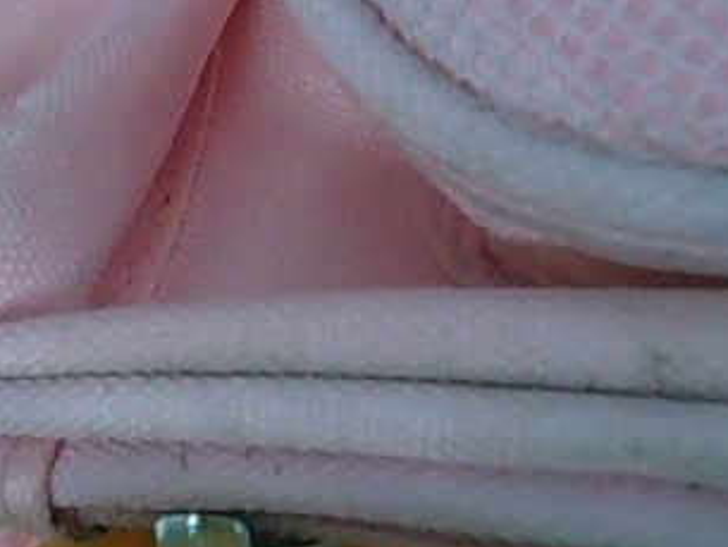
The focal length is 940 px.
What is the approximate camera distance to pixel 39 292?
73 millimetres

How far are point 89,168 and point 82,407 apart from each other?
23 millimetres

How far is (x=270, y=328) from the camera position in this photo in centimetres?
6.7

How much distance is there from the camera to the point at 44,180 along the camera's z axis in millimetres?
74

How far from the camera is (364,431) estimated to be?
0.213ft

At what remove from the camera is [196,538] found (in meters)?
0.069

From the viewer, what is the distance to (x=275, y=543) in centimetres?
7.3

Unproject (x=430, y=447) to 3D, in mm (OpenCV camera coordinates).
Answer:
(4, 11, 65)

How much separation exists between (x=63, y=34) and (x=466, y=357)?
0.224 ft

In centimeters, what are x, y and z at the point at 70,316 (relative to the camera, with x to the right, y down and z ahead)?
(-2.2, 0.3, 6.9)

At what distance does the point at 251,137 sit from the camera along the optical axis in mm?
102

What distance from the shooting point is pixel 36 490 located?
0.220 feet

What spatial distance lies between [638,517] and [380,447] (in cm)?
1.7

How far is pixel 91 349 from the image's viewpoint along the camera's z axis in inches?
2.65

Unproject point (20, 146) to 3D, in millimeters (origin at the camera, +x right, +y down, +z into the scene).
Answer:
(-28, -10, 73)

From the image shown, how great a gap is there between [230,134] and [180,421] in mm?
44

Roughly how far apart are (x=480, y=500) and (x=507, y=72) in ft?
0.092

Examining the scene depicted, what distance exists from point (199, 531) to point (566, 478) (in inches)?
1.02
